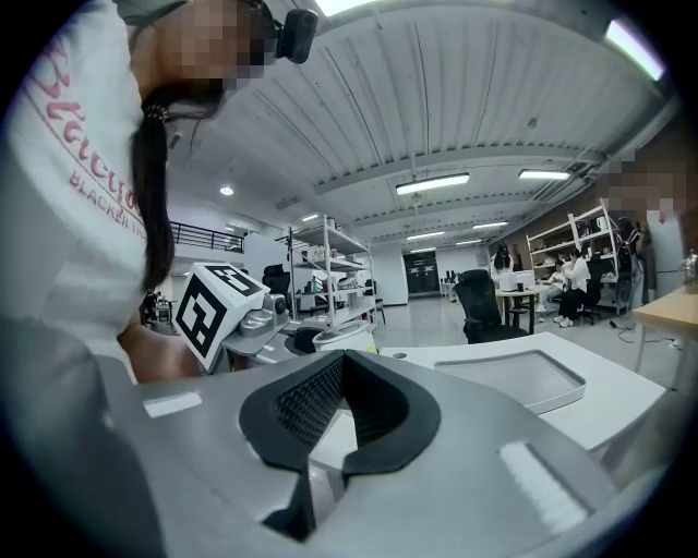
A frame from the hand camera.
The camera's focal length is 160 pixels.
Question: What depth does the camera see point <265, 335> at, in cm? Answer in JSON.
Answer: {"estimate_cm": 13.0}

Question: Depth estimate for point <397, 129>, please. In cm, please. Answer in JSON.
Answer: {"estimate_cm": 145.3}

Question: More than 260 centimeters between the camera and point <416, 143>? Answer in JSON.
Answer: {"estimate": false}

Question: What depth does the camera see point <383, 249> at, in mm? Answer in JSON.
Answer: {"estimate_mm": 5140}

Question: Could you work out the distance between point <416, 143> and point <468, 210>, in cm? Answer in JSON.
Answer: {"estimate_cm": 306.0}

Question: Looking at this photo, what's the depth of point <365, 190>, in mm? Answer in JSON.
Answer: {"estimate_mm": 2753}

